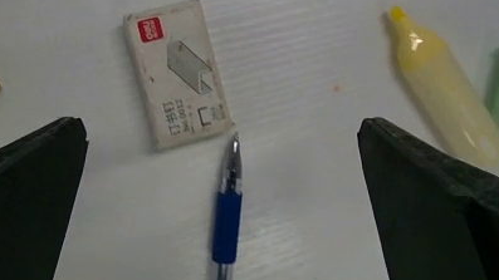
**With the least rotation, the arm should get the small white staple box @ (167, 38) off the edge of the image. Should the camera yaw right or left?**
right

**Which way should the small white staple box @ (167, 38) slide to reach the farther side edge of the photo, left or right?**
right

